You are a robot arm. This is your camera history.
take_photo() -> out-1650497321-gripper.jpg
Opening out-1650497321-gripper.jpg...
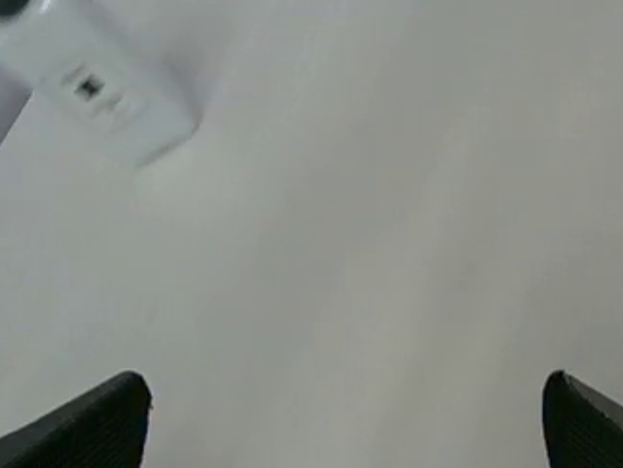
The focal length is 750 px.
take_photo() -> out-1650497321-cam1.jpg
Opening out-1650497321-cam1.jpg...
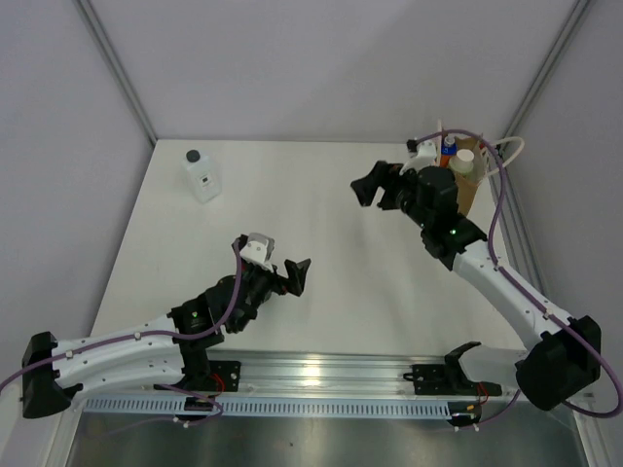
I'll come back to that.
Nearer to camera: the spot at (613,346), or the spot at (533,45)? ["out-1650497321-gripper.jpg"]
spot at (613,346)
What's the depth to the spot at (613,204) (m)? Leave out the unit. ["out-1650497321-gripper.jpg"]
0.413
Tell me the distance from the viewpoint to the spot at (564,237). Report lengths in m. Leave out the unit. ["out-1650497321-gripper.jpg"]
0.418
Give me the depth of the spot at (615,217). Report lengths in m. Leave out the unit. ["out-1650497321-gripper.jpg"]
0.408
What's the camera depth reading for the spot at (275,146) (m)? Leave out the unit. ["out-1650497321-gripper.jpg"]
0.576
